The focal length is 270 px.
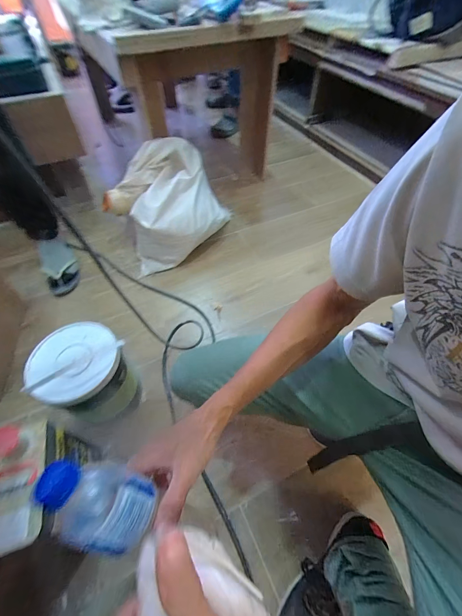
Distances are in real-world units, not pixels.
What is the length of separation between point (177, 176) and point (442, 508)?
1.039 metres

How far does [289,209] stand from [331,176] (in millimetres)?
372

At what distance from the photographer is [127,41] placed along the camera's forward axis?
77.3 cm

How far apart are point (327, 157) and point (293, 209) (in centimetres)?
53.5

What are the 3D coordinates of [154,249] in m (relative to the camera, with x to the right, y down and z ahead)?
(-0.267, -0.205, 0.954)

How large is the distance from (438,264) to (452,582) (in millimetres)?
297

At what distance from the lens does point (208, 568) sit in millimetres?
174

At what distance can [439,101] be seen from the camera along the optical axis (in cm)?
121.6

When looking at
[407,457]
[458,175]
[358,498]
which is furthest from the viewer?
[358,498]

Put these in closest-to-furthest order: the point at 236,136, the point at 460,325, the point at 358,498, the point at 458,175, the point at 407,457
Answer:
1. the point at 458,175
2. the point at 460,325
3. the point at 407,457
4. the point at 358,498
5. the point at 236,136

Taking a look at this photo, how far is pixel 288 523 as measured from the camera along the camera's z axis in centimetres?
56.6

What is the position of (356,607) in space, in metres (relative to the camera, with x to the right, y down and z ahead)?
(0.169, 0.403, 0.369)

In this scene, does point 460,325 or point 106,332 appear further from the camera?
point 106,332

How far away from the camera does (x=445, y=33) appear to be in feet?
3.680

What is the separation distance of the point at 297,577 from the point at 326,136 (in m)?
1.858

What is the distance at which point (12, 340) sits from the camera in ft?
3.093

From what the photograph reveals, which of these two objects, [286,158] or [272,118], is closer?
[286,158]

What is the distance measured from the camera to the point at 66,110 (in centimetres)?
101.6

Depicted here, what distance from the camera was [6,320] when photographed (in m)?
0.942

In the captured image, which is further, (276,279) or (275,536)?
(276,279)

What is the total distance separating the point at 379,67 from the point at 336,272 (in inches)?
52.86

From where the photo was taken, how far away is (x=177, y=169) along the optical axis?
0.966 metres

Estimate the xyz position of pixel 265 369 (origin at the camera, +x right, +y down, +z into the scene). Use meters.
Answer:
(0.045, 0.080, 0.354)
